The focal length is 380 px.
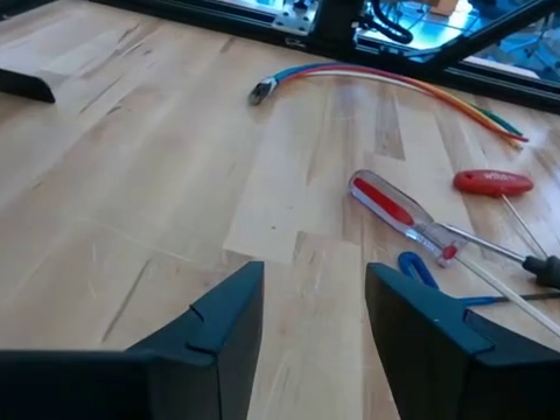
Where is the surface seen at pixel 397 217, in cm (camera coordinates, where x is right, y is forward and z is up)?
(8.6, 27.9, -0.6)

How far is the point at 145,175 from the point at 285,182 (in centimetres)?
10.9

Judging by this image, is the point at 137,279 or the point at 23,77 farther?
the point at 23,77

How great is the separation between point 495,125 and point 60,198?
0.478m

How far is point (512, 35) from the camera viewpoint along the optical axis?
50.0 centimetres

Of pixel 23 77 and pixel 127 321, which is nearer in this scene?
pixel 127 321

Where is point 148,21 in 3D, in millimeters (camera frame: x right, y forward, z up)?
(-192, 551, 275)

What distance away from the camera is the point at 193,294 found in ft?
0.696

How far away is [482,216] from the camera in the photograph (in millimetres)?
330

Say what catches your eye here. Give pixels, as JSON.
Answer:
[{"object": "clear red-cored screwdriver", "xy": [398, 210]}]

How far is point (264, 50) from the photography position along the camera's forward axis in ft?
1.780

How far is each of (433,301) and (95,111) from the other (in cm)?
34.4

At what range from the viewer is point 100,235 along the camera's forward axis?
0.759ft

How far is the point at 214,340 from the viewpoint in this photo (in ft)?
0.204

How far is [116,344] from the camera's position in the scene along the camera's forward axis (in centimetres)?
18.2

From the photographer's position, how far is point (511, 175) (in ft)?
1.189

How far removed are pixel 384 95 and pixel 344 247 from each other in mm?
309

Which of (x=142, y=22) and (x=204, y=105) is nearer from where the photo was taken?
(x=204, y=105)
